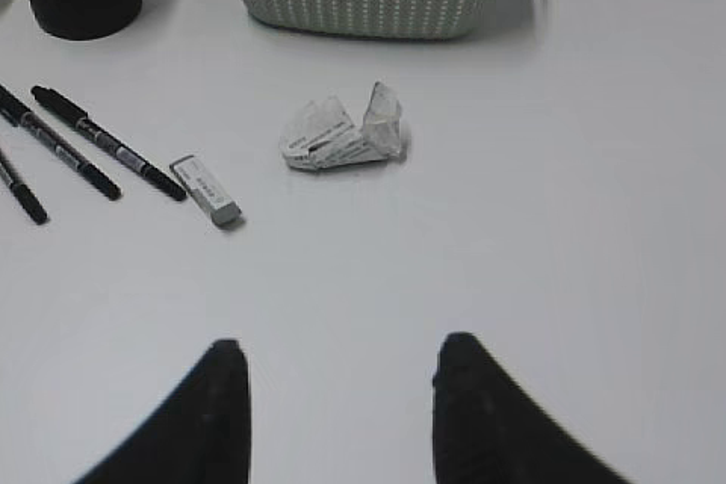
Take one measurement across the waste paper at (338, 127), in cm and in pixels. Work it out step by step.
Real size ~ 7.2 cm
Opposite edges: (281, 136), (401, 119)
Apparent size = sqrt((401 - 281)**2 + (136 - 119)**2) = 121 px
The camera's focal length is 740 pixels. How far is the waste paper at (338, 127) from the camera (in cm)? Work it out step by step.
Distance = focal length * real size / apparent size = 740 * 7.2 / 121 = 44.0 cm
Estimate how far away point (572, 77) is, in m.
0.488
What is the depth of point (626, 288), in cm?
39.0
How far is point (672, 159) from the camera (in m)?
0.446
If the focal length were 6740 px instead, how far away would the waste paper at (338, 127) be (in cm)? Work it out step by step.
Distance = focal length * real size / apparent size = 6740 * 7.2 / 121 = 401.1 cm
